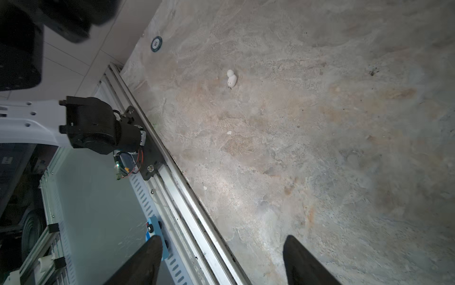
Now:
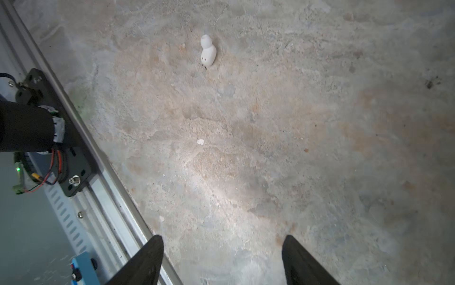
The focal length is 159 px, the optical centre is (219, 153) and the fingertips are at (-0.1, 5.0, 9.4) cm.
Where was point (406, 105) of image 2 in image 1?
[359, 88]
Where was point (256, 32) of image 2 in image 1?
[260, 63]
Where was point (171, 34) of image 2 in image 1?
[210, 73]
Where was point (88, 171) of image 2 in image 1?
[158, 161]
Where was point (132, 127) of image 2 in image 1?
[185, 131]
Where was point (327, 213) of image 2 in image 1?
[318, 166]
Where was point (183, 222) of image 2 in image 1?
[219, 188]
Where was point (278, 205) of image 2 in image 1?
[283, 166]
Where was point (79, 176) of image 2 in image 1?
[153, 165]
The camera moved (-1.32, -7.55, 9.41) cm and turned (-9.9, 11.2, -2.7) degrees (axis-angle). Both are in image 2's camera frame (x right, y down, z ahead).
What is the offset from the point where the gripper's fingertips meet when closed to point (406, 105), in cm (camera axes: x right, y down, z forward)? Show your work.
Same point in image 1: (359, 88)
Lens distortion: small
Without the rotation = (359, 88) rotated by (9.9, -11.2, 2.7) degrees = (323, 71)
Parallax in x = 323 - 406 = -83 px
Pixels from centre = 323 - 219 = 104 px
Depth = (focal length · move right - pixels from centre · move ahead) / parallax = (159 · (-1.32) - 104 · 9.41) / (-83) = (-209.88 - 978.64) / (-83) = -1188.52 / (-83) = 14.3 cm
Right of the camera ≈ 16.8 cm
Down from the camera ≈ -4.1 cm
From the fingertips = (right, down, depth) - fingertips = (16.8, -4.1, 14.3) - (-0.1, 5.0, 9.4) = (16.9, -9.1, 4.9) cm
Between the fingers? no
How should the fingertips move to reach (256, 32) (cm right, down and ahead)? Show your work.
Same point in image 1: (260, 63)
Lens distortion: small
Without the rotation = (260, 63) rotated by (9.9, -11.2, 2.7) degrees = (236, 28)
Parallax in x = 236 - 256 = -20 px
Pixels from centre = 236 - 219 = 17 px
Depth = (focal length · move right - pixels from centre · move ahead) / parallax = (159 · (-1.32) - 17 · 9.41) / (-20) = (-209.88 - 159.97) / (-20) = -369.85 / (-20) = 18.5 cm
Right of the camera ≈ 4.3 cm
Down from the camera ≈ -13.2 cm
From the fingertips = (right, down, depth) - fingertips = (4.3, -13.2, 18.5) - (-0.1, 5.0, 9.4) = (4.4, -18.2, 9.1) cm
Between the fingers? no
